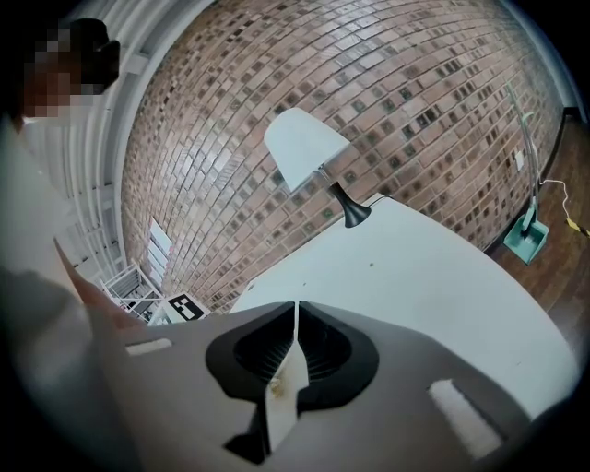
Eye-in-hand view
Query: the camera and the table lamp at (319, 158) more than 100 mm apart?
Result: yes
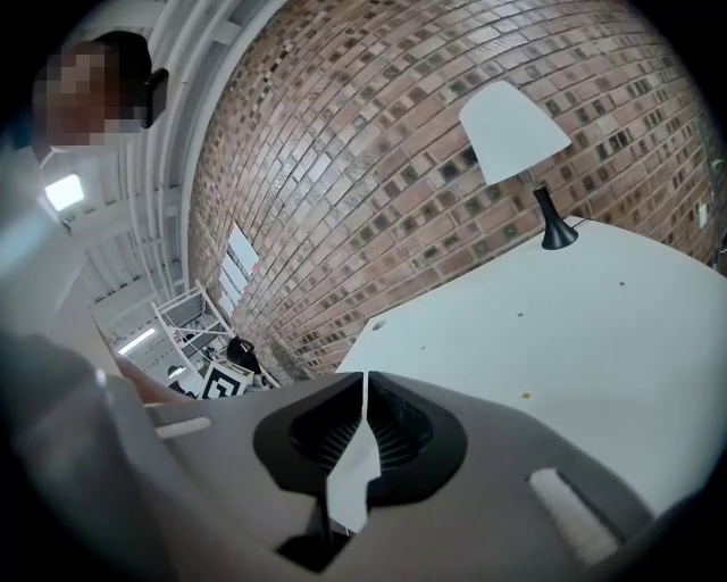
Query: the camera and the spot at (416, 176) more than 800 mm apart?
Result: no
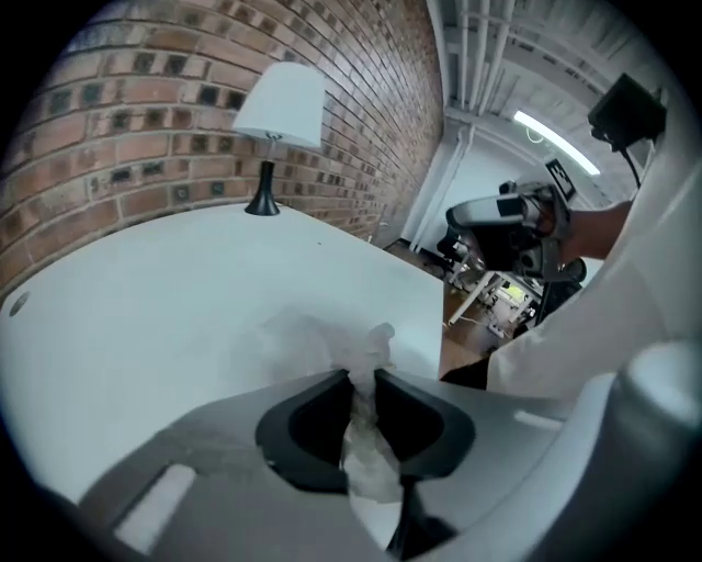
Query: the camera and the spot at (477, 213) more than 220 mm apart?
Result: no
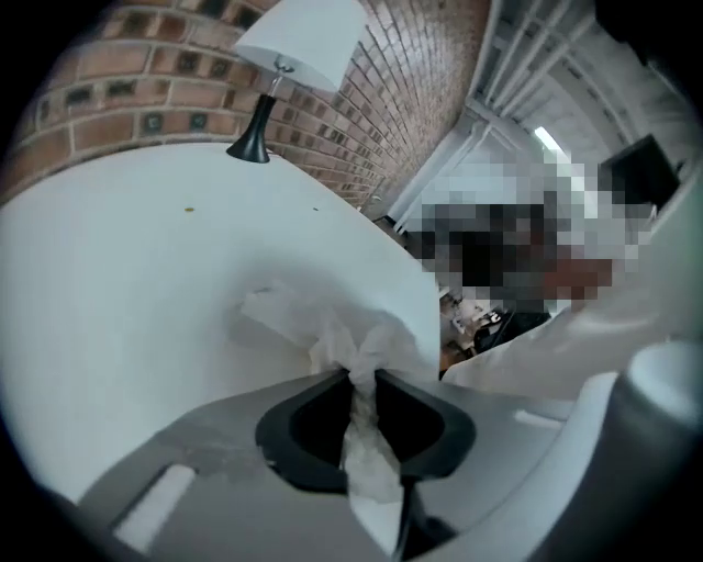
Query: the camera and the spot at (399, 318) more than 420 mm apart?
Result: no
